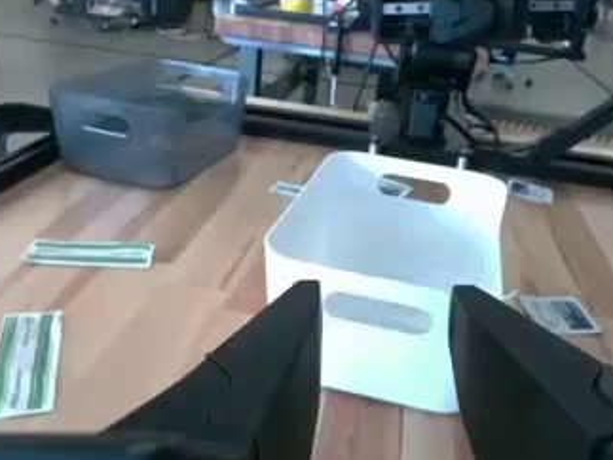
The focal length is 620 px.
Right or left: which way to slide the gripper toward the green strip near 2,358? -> Easy: left.
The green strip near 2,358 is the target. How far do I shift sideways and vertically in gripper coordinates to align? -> You'd move 20.4 centimetres left and 14.2 centimetres down.
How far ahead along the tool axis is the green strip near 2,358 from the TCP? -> Approximately 20.1 centimetres.
